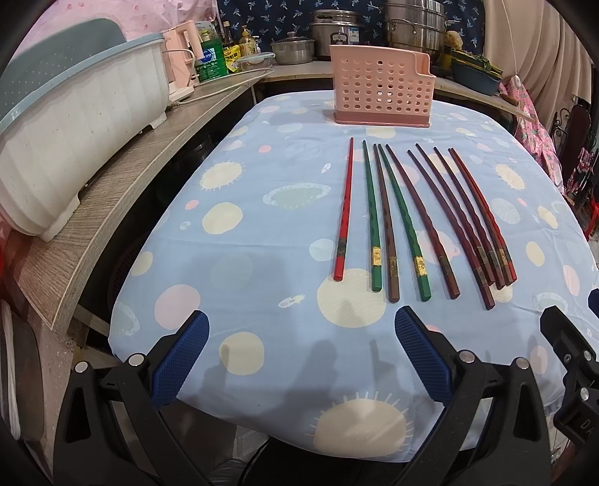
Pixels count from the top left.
The blue patterned tablecloth at column 262, row 209 closer than the pink perforated utensil holder at column 380, row 88? (Y/N) Y
ok so the point at column 227, row 315 and the wooden counter at column 124, row 187, which one is further away from the camera in this shot The wooden counter at column 124, row 187
what is distance of the point at column 357, row 195 to the camera Roughly 0.241 m
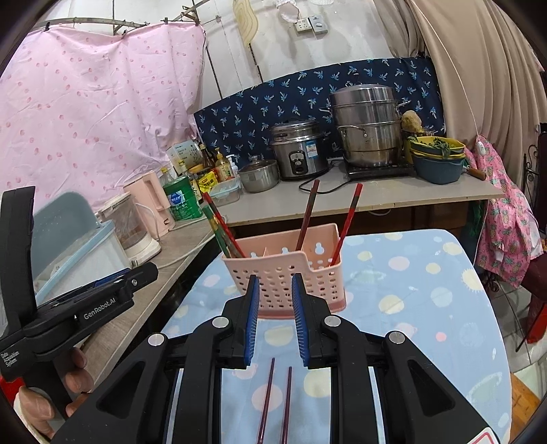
The pink perforated utensil holder at column 285, row 277 closer than the point at column 205, row 152? (Y/N) Y
ok so the point at column 239, row 385 and the point at column 399, row 190, which one is further away from the camera in this shot The point at column 399, row 190
what is distance of the point at column 341, row 124 to the camera Roughly 0.721 m
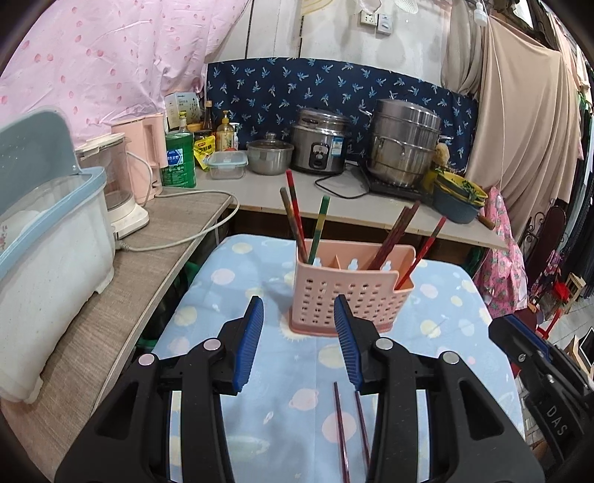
The blender at column 119, row 186 closer than the rice cooker at column 321, row 143? (Y/N) Y
ok so the green can at column 180, row 160 and the point at column 415, row 369, which one is further away from the camera in this shot The green can at column 180, row 160
what is distance of the steel steamer pot at column 403, row 149 to the camera Roughly 0.693 m
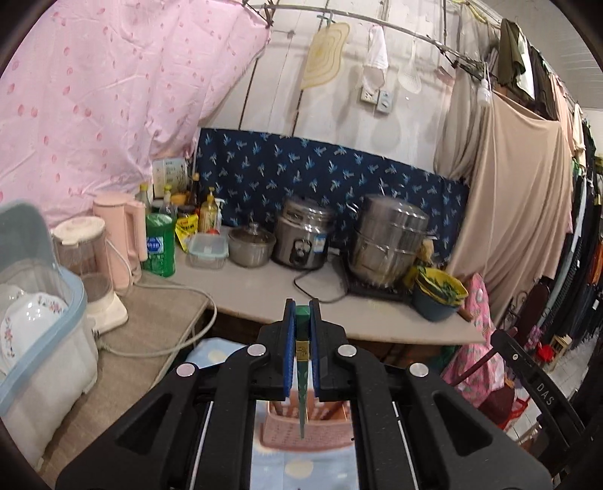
The point at column 378, row 181 closer than the point at column 377, row 57? (Y/N) N
ok so the point at column 167, row 271 and the point at column 365, row 181, which one is further away from the camera in this shot The point at column 365, row 181
what is distance of the point at column 262, row 159 to the camera Roughly 1.044 m
